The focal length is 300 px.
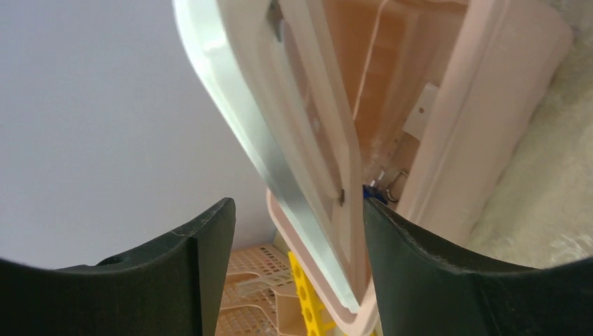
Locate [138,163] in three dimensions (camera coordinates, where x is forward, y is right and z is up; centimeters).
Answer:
(50.4, -27.4, 1.6)

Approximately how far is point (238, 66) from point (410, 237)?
79mm

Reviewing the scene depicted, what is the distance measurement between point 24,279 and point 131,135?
19.21 inches

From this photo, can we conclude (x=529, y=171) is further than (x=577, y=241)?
Yes

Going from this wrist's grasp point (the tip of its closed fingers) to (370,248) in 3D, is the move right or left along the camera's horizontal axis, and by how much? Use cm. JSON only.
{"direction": "right", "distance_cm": 3.2}

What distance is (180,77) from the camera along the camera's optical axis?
439 mm

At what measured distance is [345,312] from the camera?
0.887ft

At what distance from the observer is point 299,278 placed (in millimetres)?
475

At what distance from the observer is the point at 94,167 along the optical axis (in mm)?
473

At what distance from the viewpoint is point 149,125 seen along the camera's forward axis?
0.469 metres

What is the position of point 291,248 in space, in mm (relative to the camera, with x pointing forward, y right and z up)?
(350, -12, -86)

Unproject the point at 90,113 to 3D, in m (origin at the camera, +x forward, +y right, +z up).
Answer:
(0.416, -0.293, 0.082)

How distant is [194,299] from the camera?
9.2cm

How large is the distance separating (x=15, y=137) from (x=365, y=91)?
45.6 centimetres

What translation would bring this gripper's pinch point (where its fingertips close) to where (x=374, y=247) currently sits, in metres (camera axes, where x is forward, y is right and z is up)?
(-0.024, 0.032, -0.016)

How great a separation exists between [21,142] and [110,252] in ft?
0.958

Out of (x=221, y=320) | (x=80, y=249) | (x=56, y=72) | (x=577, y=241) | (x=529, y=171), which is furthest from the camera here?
(x=221, y=320)

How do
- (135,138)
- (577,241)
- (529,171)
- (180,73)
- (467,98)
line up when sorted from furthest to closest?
1. (135,138)
2. (180,73)
3. (529,171)
4. (577,241)
5. (467,98)

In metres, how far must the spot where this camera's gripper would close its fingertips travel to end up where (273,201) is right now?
0.248

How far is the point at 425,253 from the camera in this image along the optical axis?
81 mm

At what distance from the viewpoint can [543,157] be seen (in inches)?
9.64

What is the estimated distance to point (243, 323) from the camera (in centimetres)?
74.5

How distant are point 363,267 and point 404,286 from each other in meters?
0.158

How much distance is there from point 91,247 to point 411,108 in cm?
62.3

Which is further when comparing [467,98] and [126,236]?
[126,236]

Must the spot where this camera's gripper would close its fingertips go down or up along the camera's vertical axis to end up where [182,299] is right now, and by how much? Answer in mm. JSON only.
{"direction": "down", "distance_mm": 20}

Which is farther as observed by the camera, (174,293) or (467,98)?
(467,98)
